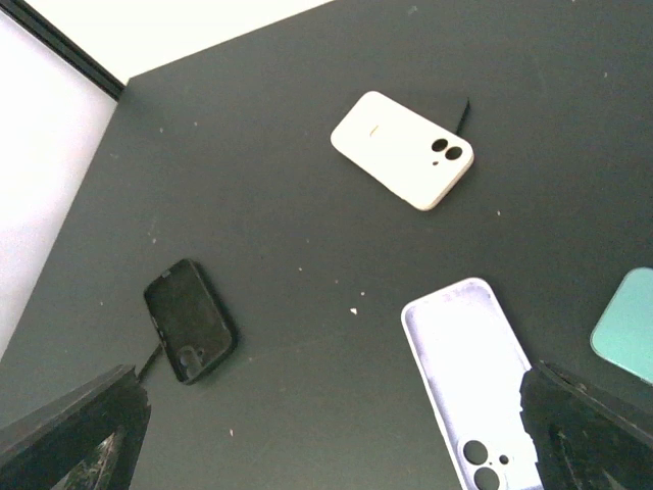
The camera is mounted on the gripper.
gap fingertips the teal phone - 26.2 centimetres
